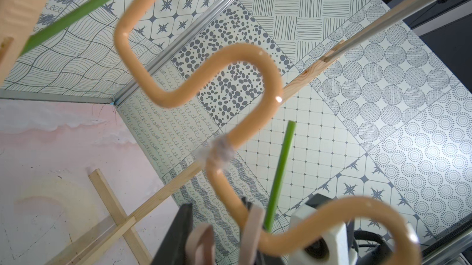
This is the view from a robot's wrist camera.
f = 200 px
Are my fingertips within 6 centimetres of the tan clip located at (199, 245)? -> Yes
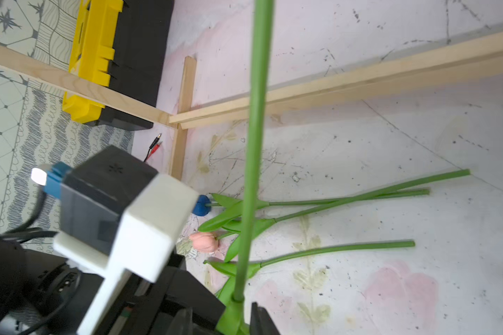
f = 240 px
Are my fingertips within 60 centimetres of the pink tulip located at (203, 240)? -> Yes
